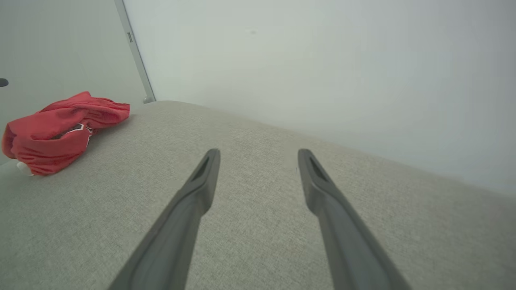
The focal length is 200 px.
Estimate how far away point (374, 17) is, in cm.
35.3
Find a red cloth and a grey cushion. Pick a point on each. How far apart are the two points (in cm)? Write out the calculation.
Red cloth: at (45, 139), depth: about 27.6 cm
Grey cushion: at (79, 214), depth: about 23.0 cm
Difference across the image: about 13.3 cm
Depth difference = 27.6 - 23.0 = 4.6 cm
Total distance = sqrt(difference across the image^2 + depth difference^2) = sqrt(13.3^2 + 4.6^2) = 14.1 cm
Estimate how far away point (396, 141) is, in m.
0.424
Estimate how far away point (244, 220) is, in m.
0.212
